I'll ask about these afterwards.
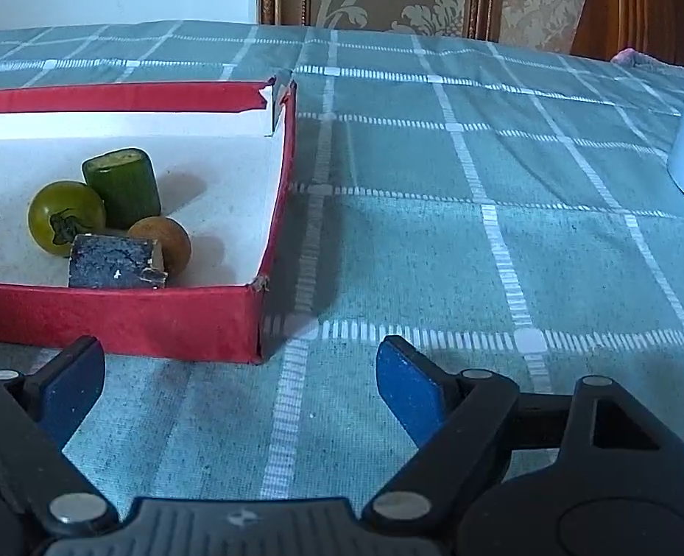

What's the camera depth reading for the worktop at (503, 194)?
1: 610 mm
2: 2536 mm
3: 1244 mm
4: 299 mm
4
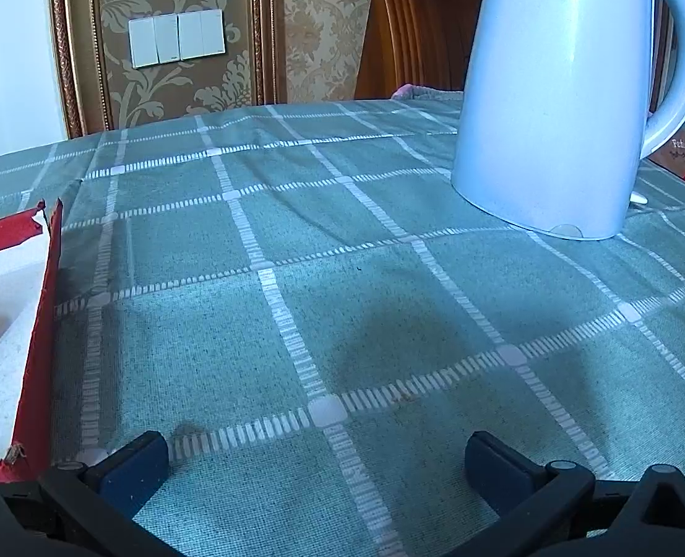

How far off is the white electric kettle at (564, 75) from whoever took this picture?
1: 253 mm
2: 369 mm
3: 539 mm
1
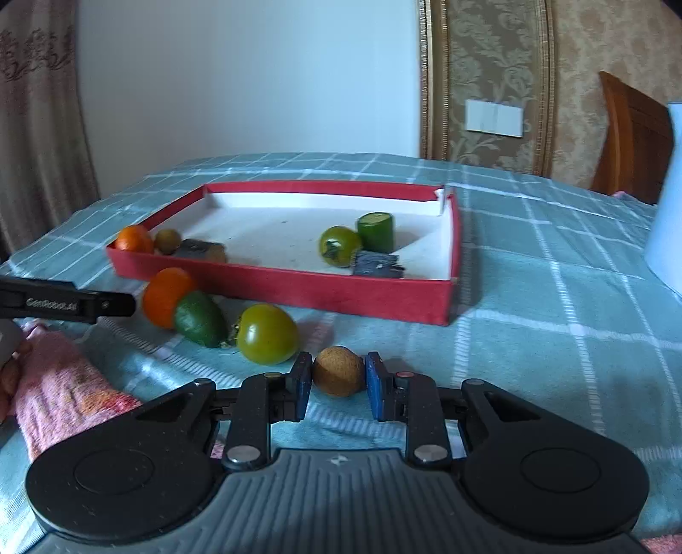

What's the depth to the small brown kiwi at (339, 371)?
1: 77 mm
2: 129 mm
2
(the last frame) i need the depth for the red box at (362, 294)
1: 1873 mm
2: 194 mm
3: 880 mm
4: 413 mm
2
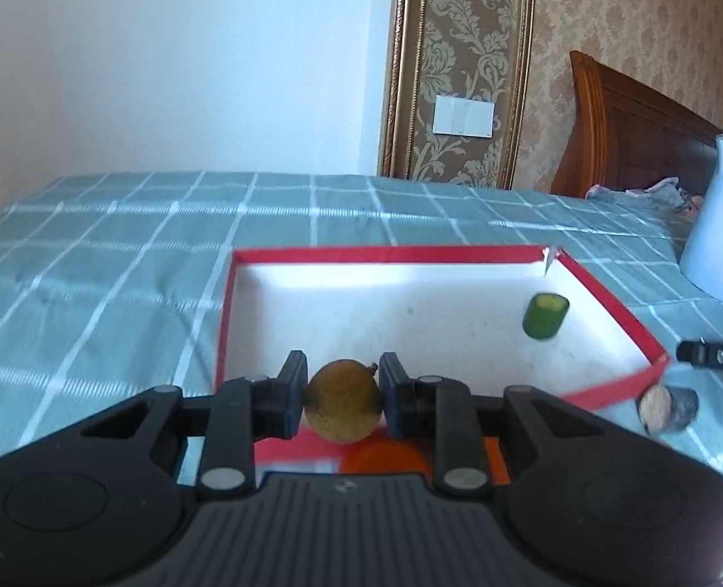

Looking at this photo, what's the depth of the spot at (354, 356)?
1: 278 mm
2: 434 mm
1
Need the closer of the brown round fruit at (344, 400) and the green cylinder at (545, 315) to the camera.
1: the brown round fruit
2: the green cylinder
1
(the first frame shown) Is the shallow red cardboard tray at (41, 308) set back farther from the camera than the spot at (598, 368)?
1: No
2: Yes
1
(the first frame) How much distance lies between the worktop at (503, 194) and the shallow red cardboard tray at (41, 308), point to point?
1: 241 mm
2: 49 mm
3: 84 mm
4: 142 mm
1
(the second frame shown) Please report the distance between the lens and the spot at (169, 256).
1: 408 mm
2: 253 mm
2
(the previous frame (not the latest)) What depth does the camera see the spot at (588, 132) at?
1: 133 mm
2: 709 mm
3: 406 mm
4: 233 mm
2
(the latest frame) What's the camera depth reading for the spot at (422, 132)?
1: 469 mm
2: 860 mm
2
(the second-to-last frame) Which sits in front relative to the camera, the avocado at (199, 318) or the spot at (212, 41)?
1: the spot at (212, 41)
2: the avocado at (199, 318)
2
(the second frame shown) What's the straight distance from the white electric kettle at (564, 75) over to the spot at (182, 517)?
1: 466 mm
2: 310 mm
2
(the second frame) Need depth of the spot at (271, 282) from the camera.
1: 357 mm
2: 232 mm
2
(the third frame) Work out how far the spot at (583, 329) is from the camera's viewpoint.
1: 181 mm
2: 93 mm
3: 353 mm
1
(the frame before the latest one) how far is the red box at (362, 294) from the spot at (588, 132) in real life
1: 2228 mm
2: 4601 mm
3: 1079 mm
3
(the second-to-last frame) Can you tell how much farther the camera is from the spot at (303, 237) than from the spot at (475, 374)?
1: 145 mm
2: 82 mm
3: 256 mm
1
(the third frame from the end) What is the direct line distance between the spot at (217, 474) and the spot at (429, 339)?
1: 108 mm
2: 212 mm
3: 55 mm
1
